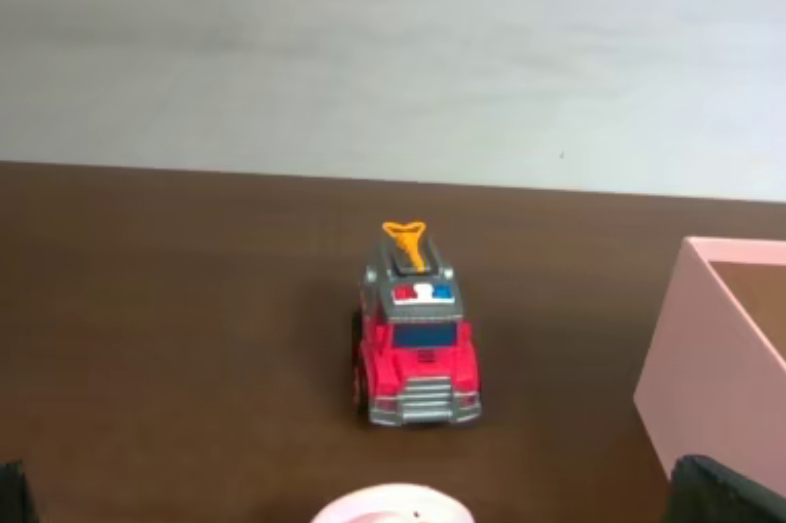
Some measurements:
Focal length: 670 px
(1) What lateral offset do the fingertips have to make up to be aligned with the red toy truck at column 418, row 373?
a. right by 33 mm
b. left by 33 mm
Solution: a
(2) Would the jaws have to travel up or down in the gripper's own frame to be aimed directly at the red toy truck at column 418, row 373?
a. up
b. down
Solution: b
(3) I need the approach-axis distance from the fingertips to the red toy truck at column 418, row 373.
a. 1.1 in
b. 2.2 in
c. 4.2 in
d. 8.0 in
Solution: d
